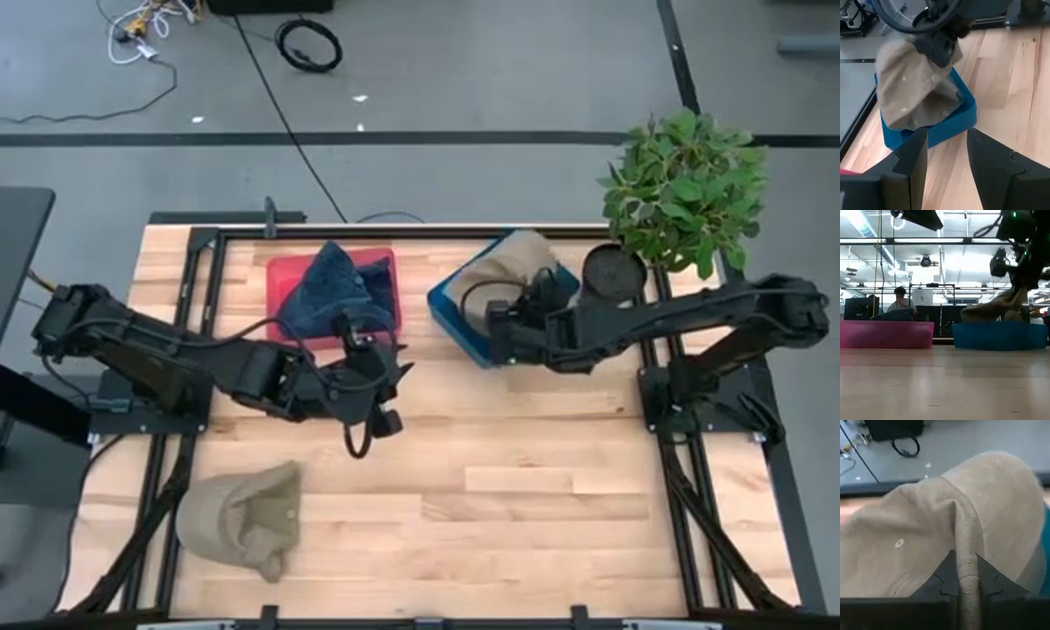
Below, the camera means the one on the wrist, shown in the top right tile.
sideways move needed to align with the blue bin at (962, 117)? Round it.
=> 5 cm to the right
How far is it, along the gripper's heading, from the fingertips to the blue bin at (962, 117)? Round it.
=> 23 cm
